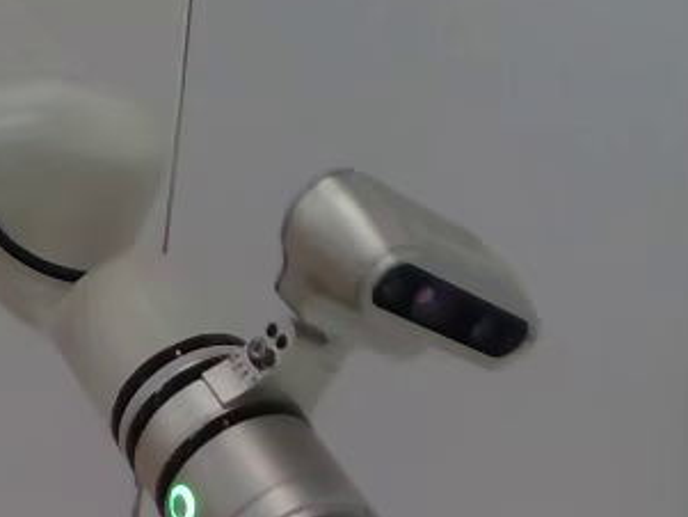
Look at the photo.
**the depth at point (x=14, y=369)? Use m. Just the number.**
0.710

**Report the point-to-point distance between point (x=462, y=37) and point (x=14, y=369). Use m. Just the number.**
0.296

**Report the depth value at point (x=472, y=451). Use m. Just the number.**
0.766

**Estimate the distance from the camera to point (x=220, y=202). Use m. Just the number.**
0.729

**How far does the camera sit from point (x=462, y=37)? Use m. Just the number.**
0.760

**Report the depth value at point (x=446, y=44). Use m. Just the number.**
0.758

**How far from the camera would you say point (x=515, y=37) is? Use m. Just the number.**
0.767

**Estimate the distance that separates point (x=472, y=451) and point (x=257, y=81). Use m. Just the number.**
0.233

